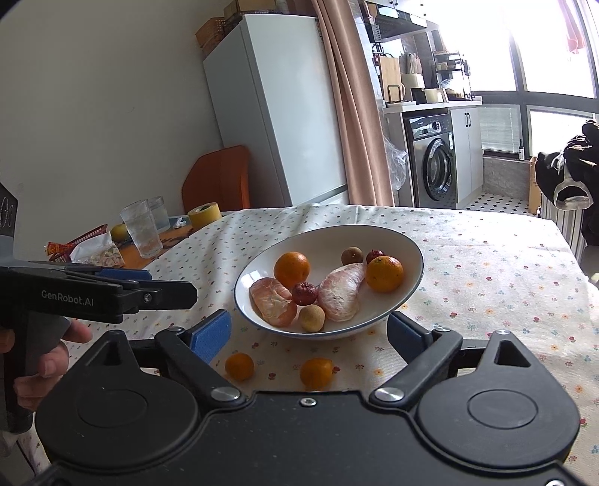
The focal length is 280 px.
<question>Let me know the depth of the tablecloth near x=487, y=262.</question>
<answer>Seen from the camera, the tablecloth near x=487, y=262 lies at a depth of 29.0 cm.</answer>
<question>Tell me the distance between the surface at x=449, y=225 and the plate near x=406, y=243.</question>
<answer>The distance of the surface at x=449, y=225 from the plate near x=406, y=243 is about 14.5 cm.</answer>
<question>What's the camera's distance to the plate near x=406, y=243?</question>
<answer>Seen from the camera, the plate near x=406, y=243 lies at a depth of 31.1 cm.</answer>
<question>What depth does the camera see the surface at x=387, y=129 at?</question>
<answer>Measured from the camera, the surface at x=387, y=129 is 147.4 cm away.</answer>
<question>Compute the depth of the surface at x=192, y=48 in camera coordinates.</question>
<answer>The distance from the camera to the surface at x=192, y=48 is 115.8 cm.</answer>
